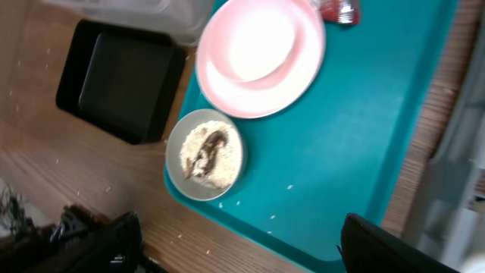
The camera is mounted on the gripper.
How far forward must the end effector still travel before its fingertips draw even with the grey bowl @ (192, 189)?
8.1 in
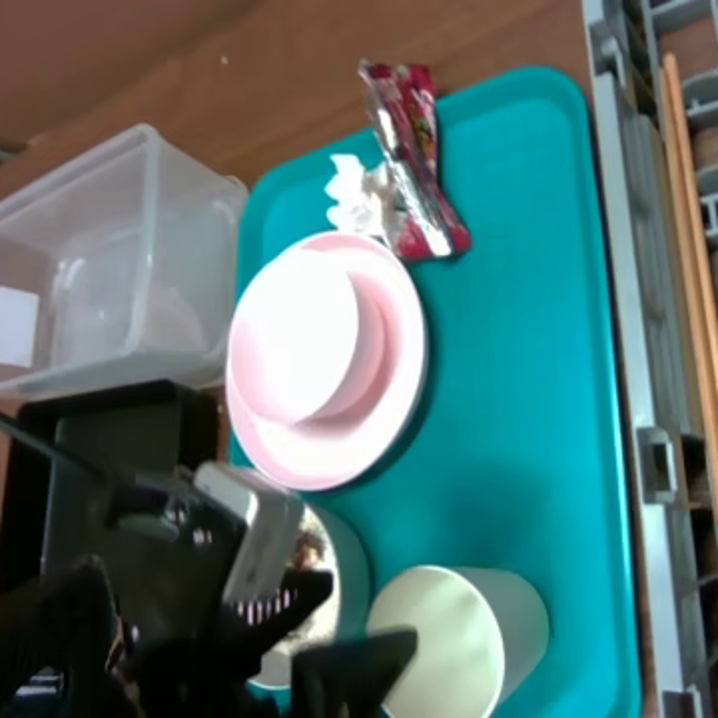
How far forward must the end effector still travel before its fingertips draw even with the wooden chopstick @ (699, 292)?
9.2 in
